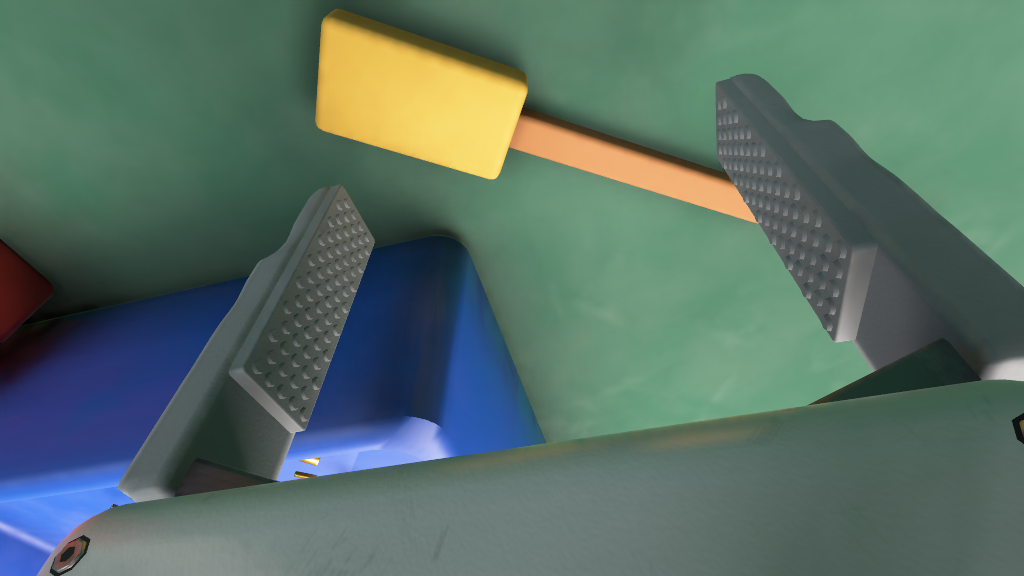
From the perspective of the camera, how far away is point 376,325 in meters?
0.159

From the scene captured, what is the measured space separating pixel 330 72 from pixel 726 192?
133mm

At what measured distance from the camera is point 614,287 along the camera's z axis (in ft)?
0.703

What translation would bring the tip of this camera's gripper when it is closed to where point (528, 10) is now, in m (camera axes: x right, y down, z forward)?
(0.001, -0.047, 0.002)

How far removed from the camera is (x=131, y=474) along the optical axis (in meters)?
0.080

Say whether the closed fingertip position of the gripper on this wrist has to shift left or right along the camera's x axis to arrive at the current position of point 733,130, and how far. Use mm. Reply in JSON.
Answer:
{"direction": "right", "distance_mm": 48}

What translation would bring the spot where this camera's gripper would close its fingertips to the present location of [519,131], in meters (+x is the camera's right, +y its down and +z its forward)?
(-0.001, -0.017, 0.017)

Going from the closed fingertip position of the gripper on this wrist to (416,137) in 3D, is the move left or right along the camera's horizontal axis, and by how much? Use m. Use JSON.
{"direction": "left", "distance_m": 0.034}

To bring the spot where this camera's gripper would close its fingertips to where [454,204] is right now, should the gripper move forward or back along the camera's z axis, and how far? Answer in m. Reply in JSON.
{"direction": "forward", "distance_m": 0.045}

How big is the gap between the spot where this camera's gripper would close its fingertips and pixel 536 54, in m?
0.039

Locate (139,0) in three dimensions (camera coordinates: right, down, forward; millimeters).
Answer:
(-107, -83, 143)

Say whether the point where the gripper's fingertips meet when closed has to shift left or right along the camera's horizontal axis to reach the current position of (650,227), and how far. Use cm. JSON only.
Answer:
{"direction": "right", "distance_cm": 5.0}

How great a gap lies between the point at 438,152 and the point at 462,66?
28 millimetres

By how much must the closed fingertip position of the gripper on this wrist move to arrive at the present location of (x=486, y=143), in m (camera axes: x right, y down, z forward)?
(-0.012, -0.012, 0.014)

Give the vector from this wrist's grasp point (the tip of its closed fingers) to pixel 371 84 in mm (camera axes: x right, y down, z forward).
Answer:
(-45, -26, 2)

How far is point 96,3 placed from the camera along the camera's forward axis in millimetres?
144

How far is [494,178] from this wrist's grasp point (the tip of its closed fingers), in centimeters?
2.5

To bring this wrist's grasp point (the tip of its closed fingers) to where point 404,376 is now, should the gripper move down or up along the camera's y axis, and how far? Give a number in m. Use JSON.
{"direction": "down", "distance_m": 0.058}

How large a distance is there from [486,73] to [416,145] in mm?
31

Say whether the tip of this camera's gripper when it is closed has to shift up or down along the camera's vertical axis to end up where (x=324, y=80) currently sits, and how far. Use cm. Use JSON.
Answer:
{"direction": "up", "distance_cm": 2.7}
